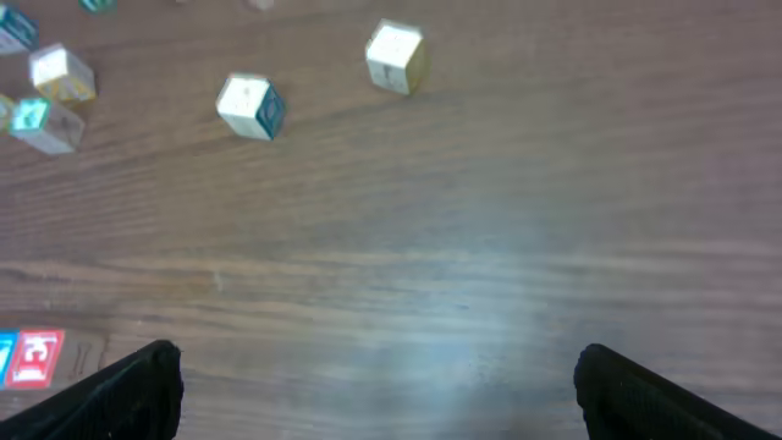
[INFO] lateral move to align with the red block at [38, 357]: Left 0.199 meters.
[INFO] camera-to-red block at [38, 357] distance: 0.223 meters.
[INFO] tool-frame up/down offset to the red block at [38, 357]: Down 0.094 meters.
